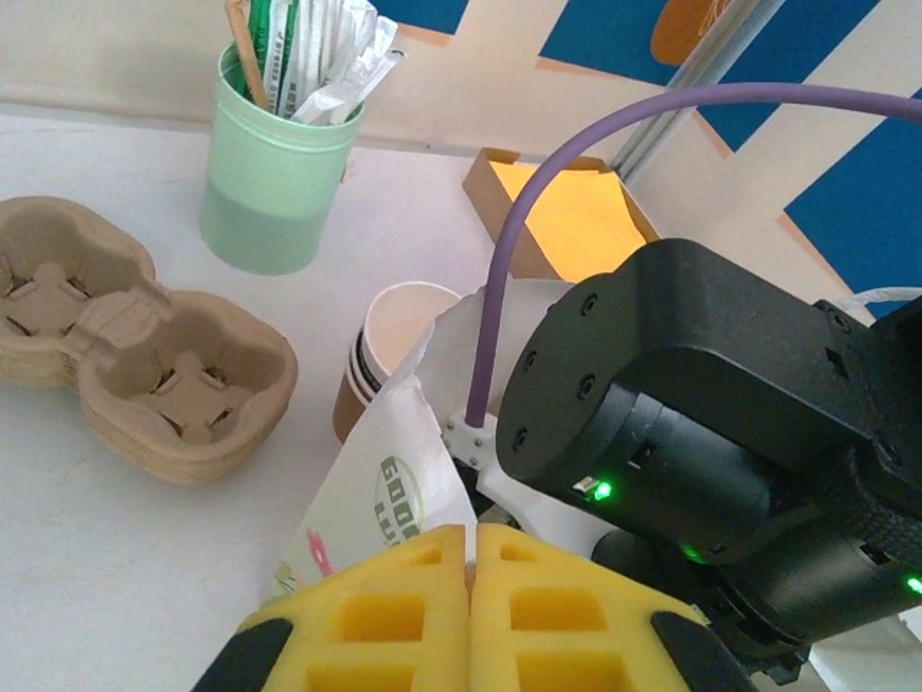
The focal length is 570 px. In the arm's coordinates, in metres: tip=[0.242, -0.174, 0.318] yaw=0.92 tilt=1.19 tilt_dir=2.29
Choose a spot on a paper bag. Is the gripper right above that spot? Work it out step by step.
Paper bag: pixel (366, 496)
Where the gripper would land: below the image
Offset right in the image ≈ 0.000 m
Offset up in the image ≈ 0.041 m
Image right, in the arm's axes = (cos(yaw), sin(yaw)) = (cos(0.92), sin(0.92)) = (0.606, 0.796)
Image up, in the arm's axes = (-sin(yaw), cos(yaw)) = (-0.796, 0.606)
Move = offset right × image right + offset up × image up = 0.000 × (0.606, 0.796) + 0.041 × (-0.796, 0.606) = (-0.033, 0.025) m
New position = tip + move = (0.242, -0.174) + (-0.033, 0.025) = (0.209, -0.149) m
Distance to move = √((-0.033)² + 0.025²) = 0.041 m
Lined up (within 0.02 m)? 0.041 ≥ 0.02, so no
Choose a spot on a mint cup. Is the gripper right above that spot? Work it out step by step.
Mint cup: pixel (281, 173)
Where the gripper would land: below the image
Offset right in the image ≈ -0.061 m
Offset up in the image ≈ 0.327 m
Image right, in the arm's axes = (cos(yaw), sin(yaw)) = (cos(0.92), sin(0.92)) = (0.606, 0.796)
Image up, in the arm's axes = (-sin(yaw), cos(yaw)) = (-0.796, 0.606)
Move = offset right × image right + offset up × image up = -0.061 × (0.606, 0.796) + 0.327 × (-0.796, 0.606) = (-0.297, 0.150) m
New position = tip + move = (0.242, -0.174) + (-0.297, 0.150) = (-0.055, -0.024) m
Distance to move = √((-0.297)² + 0.150²) = 0.333 m
Lined up (within 0.02 m)? 0.333 ≥ 0.02, so no
